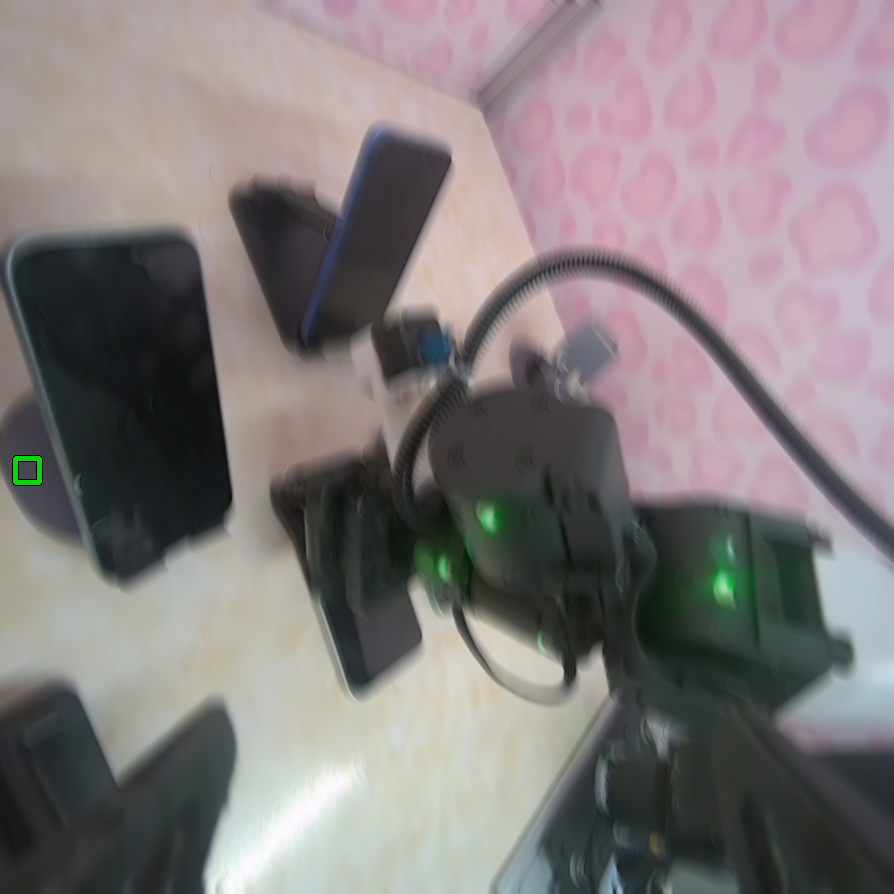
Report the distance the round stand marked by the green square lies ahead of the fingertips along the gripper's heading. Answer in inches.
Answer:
6.1
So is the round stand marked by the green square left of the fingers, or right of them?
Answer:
left
